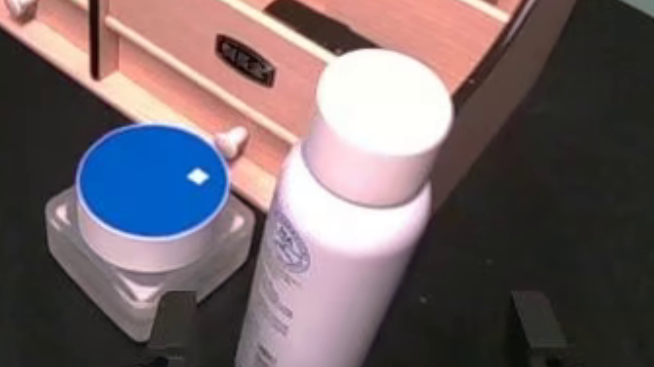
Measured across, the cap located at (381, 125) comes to 3 cm.
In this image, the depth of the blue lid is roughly 27 cm.
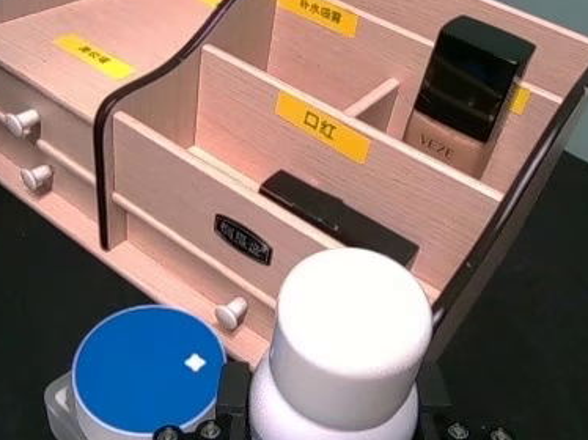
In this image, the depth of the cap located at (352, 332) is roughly 13 cm.
